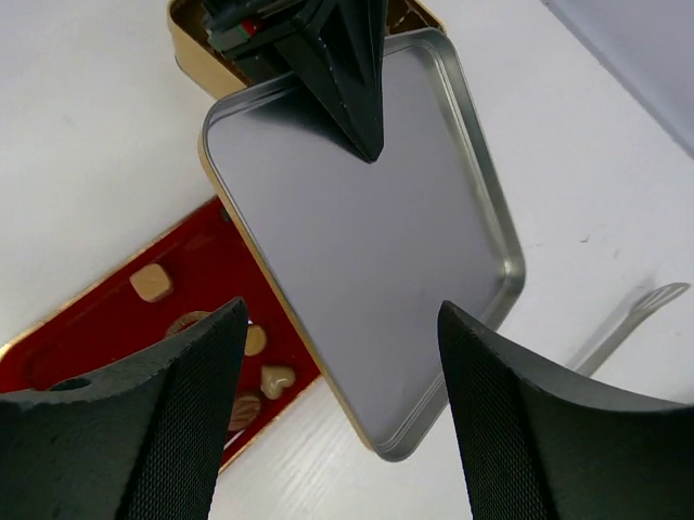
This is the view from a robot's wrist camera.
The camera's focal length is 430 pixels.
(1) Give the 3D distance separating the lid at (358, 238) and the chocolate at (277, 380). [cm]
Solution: 17.3 cm.
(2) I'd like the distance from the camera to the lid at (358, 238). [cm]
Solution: 21.4 cm.
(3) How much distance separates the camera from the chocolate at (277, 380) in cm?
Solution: 33.6 cm.
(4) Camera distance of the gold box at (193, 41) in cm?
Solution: 32.3 cm.
